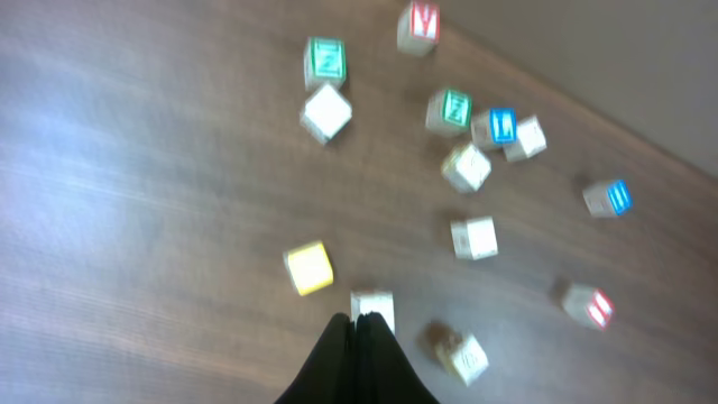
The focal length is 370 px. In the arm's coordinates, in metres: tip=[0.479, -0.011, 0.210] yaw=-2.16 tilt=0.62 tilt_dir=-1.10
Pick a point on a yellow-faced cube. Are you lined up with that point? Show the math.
Yellow-faced cube: pixel (305, 259)
Spot straight below the gripper: (270, 261)
Offset right in the image ~ 0.024 m
Offset up in the image ~ 0.004 m
Image right, in the arm's axes = (cos(yaw), sin(yaw)) = (cos(-2.16), sin(-2.16)) = (-0.556, -0.831)
Image up, in the arm's axes = (-sin(yaw), cos(yaw)) = (0.831, -0.556)
Move = offset right * image right + offset up * image up = 0.024 * (-0.556, -0.831) + 0.004 * (0.831, -0.556) = (-0.010, -0.022) m
Goal = tip + move = (0.479, -0.011) + (-0.010, -0.022) = (0.469, -0.033) m
Distance to move = sqrt((-0.010)**2 + (-0.022)**2) = 0.024 m
Lined up (within 0.02 m)? 0.024 >= 0.02, so no
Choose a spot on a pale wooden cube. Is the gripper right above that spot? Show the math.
Pale wooden cube: pixel (325, 116)
Spot straight below the gripper: (270, 261)
Offset right in the image ~ 0.038 m
Offset up in the image ~ 0.119 m
Image right, in the arm's axes = (cos(yaw), sin(yaw)) = (cos(-2.16), sin(-2.16)) = (-0.556, -0.831)
Image up, in the arm's axes = (-sin(yaw), cos(yaw)) = (0.831, -0.556)
Move = offset right * image right + offset up * image up = 0.038 * (-0.556, -0.831) + 0.119 * (0.831, -0.556) = (0.078, -0.098) m
Goal = tip + move = (0.479, -0.011) + (0.078, -0.098) = (0.557, -0.109) m
Distance to move = sqrt(0.078**2 + (-0.098)**2) = 0.125 m
Lined up (within 0.02 m)? 0.125 >= 0.02, so no
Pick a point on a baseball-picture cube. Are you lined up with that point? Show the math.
Baseball-picture cube: pixel (417, 33)
Spot straight below the gripper: (270, 261)
Offset right in the image ~ 0.122 m
Offset up in the image ~ 0.206 m
Image right, in the arm's axes = (cos(yaw), sin(yaw)) = (cos(-2.16), sin(-2.16)) = (-0.556, -0.831)
Image up, in the arm's axes = (-sin(yaw), cos(yaw)) = (0.831, -0.556)
Move = offset right * image right + offset up * image up = 0.122 * (-0.556, -0.831) + 0.206 * (0.831, -0.556) = (0.103, -0.216) m
Goal = tip + move = (0.479, -0.011) + (0.103, -0.216) = (0.582, -0.227) m
Distance to move = sqrt(0.103**2 + (-0.216)**2) = 0.239 m
Lined up (within 0.02 m)? 0.239 >= 0.02, so no
